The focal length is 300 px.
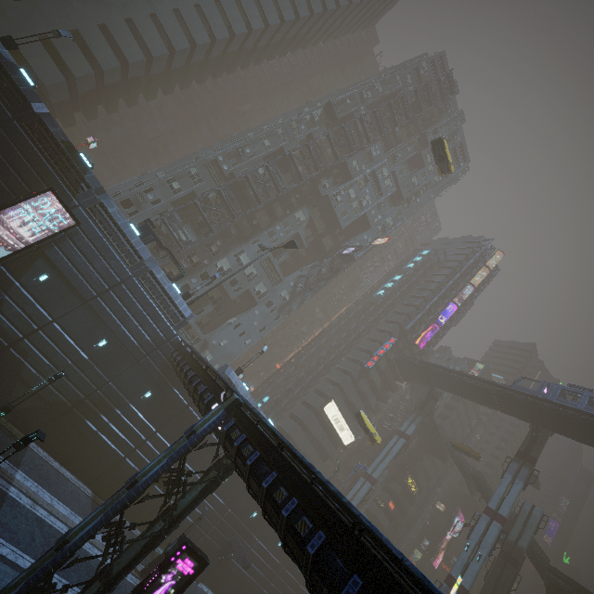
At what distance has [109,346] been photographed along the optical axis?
23250 millimetres

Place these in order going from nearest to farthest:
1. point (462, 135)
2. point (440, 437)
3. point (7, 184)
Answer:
point (7, 184) → point (440, 437) → point (462, 135)

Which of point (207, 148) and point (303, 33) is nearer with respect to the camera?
point (207, 148)

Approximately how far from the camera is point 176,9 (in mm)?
35969

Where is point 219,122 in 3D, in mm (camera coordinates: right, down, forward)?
(-18396, -41529, 70500)

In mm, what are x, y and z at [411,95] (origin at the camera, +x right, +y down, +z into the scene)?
(22698, -39974, 58812)

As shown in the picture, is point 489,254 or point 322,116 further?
point 489,254

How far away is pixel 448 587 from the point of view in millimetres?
32531

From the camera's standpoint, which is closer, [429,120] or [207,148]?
[207,148]

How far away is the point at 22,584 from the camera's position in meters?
11.1

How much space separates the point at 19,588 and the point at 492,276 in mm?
87105

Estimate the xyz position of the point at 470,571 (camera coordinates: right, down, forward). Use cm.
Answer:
(1912, 3030, 3281)

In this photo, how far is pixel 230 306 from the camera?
47.6 m

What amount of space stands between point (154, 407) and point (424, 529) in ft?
274

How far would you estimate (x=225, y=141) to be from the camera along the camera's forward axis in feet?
142

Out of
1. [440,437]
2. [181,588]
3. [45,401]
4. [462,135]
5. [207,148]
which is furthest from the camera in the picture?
[462,135]

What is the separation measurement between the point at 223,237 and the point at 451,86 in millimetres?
58109

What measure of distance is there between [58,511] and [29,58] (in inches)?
1584

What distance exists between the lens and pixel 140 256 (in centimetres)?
2403

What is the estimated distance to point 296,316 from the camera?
77.4 metres

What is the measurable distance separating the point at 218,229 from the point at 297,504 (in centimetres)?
3437

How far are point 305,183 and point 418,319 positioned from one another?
36269mm

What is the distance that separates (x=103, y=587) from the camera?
40.4 ft
